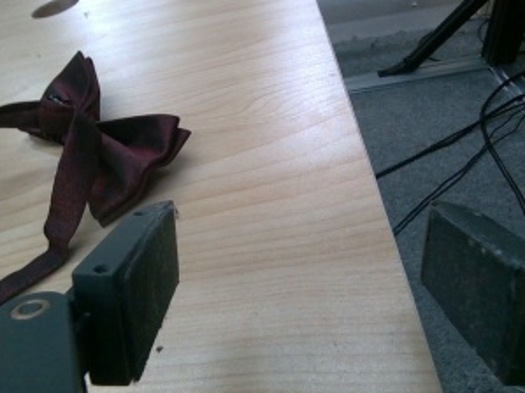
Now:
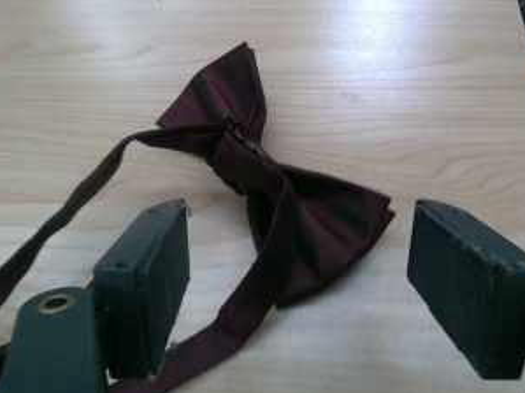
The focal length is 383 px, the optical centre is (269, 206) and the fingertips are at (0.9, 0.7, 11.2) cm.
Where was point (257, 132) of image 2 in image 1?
[88, 109]
